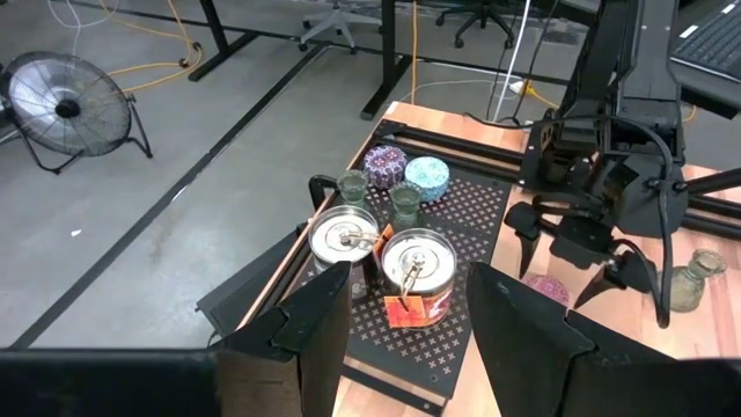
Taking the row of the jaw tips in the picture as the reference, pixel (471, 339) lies below it.
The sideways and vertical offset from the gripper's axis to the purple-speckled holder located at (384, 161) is 0.004 m to the right and 0.061 m down.
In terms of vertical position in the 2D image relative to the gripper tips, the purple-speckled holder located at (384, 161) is further up.
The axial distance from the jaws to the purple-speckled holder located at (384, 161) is 0.440 m.
